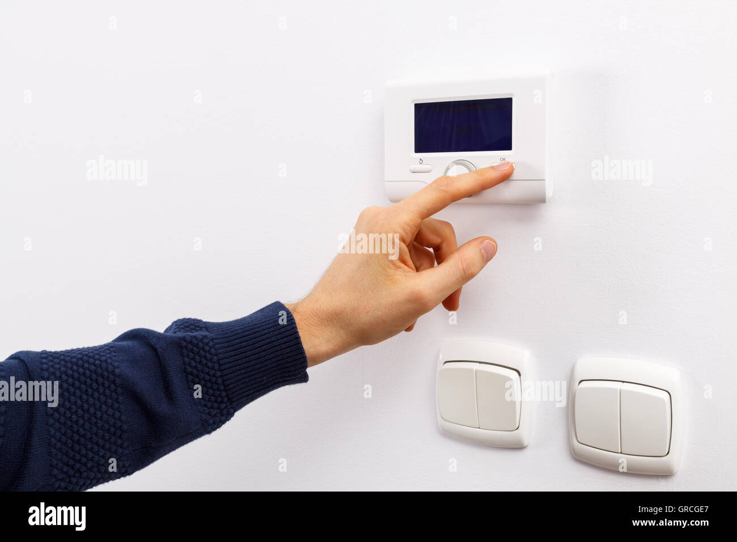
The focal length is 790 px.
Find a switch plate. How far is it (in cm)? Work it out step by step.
Position in the image: (633, 415)
Edge pixels: (574, 371), (680, 459)
Size in pixels = sqrt((680 - 574)^2 + (459 - 371)^2) = 138 px
Actual size ≈ 10.3 cm
Distance = focal length * actual size / size in pixels = 790 * 10.3 / 138 = 59.0 cm
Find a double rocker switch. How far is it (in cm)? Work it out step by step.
Position in the image: (623, 417)
Edge pixels: (575, 405), (670, 430)
Size in pixels = sqrt((670 - 575)^2 + (430 - 405)^2) = 98 px
Actual size ≈ 7.2 cm
Distance = focal length * actual size / size in pixels = 790 * 7.2 / 98 = 58.0 cm
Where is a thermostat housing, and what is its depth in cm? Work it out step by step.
Position in the image: (469, 134)
Edge pixels: (384, 134), (547, 134)
Size in pixels = 547 - 384 = 163 px
Actual size ≈ 12.2 cm
Distance = focal length * actual size / size in pixels = 790 * 12.2 / 163 = 59.1 cm
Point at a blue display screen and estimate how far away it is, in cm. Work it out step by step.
Position in the image: (464, 126)
Edge pixels: (415, 129), (511, 122)
Size in pixels = sqrt((511 - 415)^2 + (129 - 122)^2) = 96 px
Actual size ≈ 7.2 cm
Distance = focal length * actual size / size in pixels = 790 * 7.2 / 96 = 59.2 cm
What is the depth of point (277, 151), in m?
0.675
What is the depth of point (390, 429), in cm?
67.3
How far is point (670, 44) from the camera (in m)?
0.563
